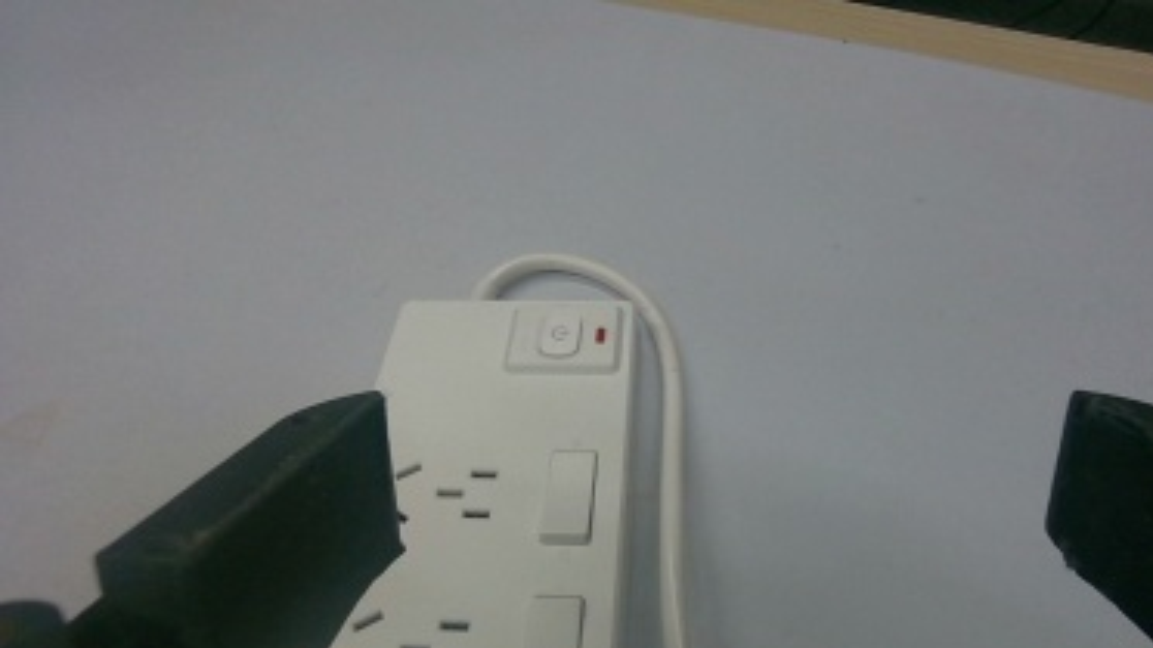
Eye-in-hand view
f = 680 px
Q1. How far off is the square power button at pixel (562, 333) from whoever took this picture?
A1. Roughly 9.0 in from the viewpoint.

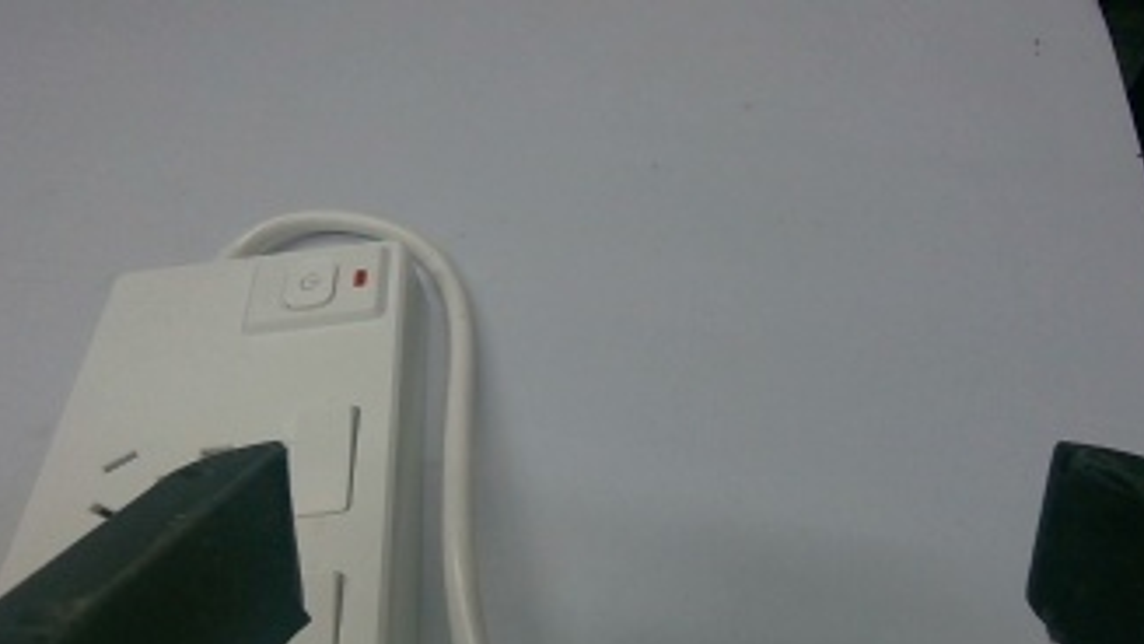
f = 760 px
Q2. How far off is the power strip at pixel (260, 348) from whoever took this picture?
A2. Roughly 7.8 in from the viewpoint.

